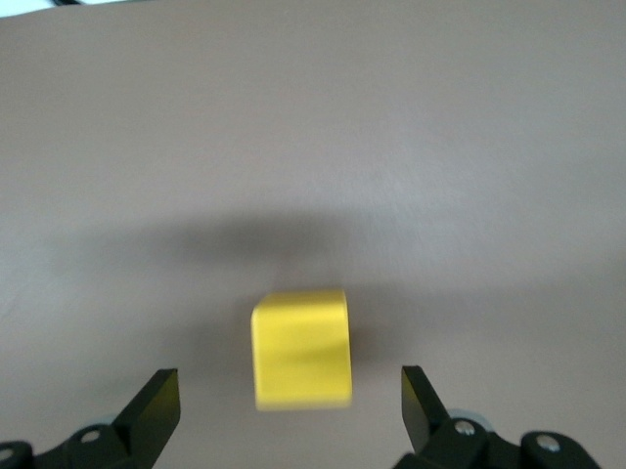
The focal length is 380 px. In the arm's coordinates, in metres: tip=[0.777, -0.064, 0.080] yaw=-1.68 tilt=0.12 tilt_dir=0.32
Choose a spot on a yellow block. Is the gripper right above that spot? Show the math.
Yellow block: at (301, 347)
Going straight down, the gripper lands at: (297, 351)
Error right in the picture ≈ 0.002 m
Error up in the picture ≈ 0.002 m
Picture right, in the arm's axes = (cos(yaw), sin(yaw)) = (cos(-1.68), sin(-1.68)) = (-0.109, -0.994)
Picture up, in the arm's axes = (-sin(yaw), cos(yaw)) = (0.994, -0.109)
Move = error right · picture right + error up · picture up = 0.002 · (-0.109, -0.994) + 0.002 · (0.994, -0.109) = (0.002, -0.002) m
Target = tip + move = (0.777, -0.064) + (0.002, -0.002) = (0.779, -0.066) m
Distance to move = √(0.002² + (-0.002)²) = 0.003 m
Lined up (within 0.02 m)? 0.003 < 0.02, so yes
